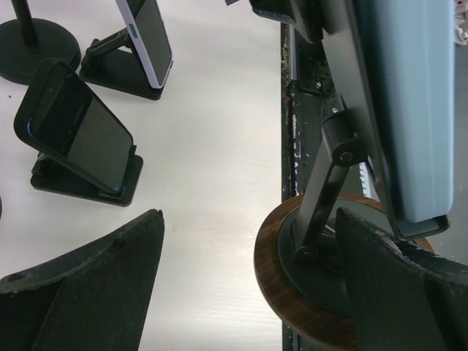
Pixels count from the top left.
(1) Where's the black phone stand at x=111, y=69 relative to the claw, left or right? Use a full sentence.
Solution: From the hand's current position, the black phone stand at x=111, y=69 is to the left.
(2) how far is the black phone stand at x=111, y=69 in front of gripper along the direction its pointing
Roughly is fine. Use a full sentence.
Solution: The approach depth from the fingertips to the black phone stand at x=111, y=69 is about 33 cm.
